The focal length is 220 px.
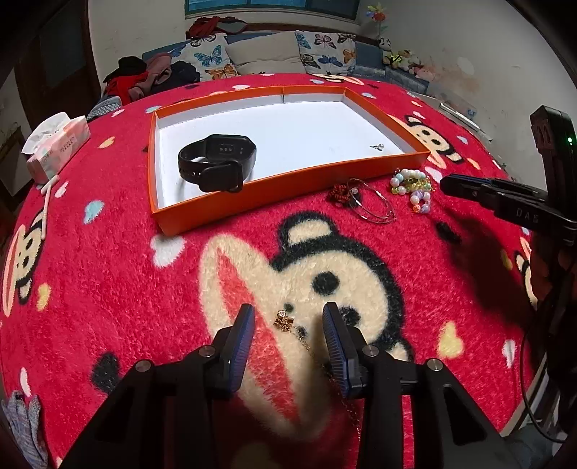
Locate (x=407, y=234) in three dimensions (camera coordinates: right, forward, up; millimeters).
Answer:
(106, 177, 14)

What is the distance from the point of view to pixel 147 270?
0.138m

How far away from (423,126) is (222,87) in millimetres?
390

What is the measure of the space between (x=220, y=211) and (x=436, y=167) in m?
0.295

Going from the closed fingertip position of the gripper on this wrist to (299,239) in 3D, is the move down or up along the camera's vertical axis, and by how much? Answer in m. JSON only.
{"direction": "up", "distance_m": 0.043}

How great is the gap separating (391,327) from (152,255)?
0.179m

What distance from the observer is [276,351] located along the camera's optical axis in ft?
0.397

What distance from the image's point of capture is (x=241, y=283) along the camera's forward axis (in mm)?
141

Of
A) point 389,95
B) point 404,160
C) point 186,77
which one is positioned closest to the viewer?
point 404,160

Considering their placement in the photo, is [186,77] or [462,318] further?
[186,77]

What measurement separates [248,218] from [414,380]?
0.150 metres

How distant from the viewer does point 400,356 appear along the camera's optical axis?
122 millimetres

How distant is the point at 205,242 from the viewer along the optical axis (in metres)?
0.153

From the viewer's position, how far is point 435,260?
0.164 meters

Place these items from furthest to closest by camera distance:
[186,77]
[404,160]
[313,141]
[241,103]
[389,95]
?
[186,77]
[389,95]
[241,103]
[313,141]
[404,160]

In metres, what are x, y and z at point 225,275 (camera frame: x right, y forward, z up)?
(-0.042, 0.142, -0.016)

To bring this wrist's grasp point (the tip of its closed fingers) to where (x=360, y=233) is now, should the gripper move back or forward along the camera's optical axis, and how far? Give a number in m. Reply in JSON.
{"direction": "forward", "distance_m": 0.040}

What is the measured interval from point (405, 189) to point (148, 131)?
0.338 m

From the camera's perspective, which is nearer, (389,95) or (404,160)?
(404,160)

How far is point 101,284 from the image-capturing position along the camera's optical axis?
126 mm

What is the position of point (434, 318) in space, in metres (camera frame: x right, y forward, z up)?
(0.111, 0.137, -0.051)

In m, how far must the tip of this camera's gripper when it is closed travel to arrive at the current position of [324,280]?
0.033

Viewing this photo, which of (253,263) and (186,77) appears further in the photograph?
(186,77)

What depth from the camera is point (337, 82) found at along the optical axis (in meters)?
0.384

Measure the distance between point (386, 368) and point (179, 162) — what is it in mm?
171

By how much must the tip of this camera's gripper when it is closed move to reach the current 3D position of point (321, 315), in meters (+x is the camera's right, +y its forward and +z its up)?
(0.021, 0.004, -0.006)

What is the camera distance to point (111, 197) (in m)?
0.170
